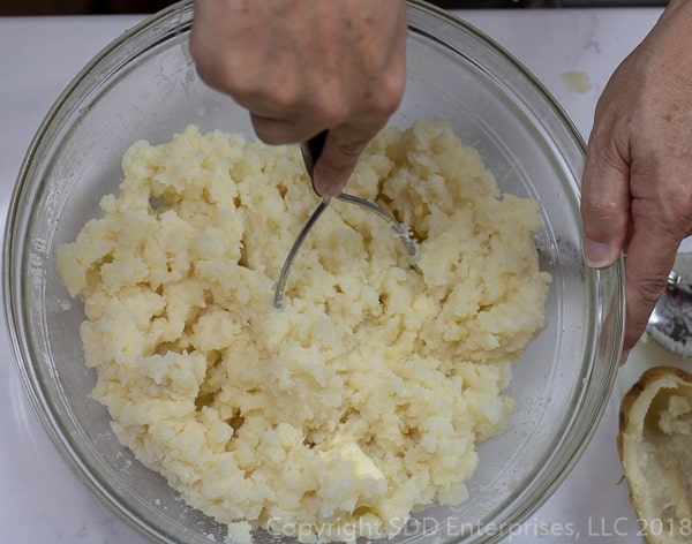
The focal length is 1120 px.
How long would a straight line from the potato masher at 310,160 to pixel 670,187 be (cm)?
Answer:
about 17.3 cm
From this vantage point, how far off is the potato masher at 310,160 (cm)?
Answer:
about 46.9 cm
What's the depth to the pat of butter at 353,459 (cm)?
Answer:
about 54.8 cm
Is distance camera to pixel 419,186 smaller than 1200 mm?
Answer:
yes
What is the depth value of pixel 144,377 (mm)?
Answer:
about 531 mm
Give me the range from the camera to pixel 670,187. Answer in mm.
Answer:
about 520 mm
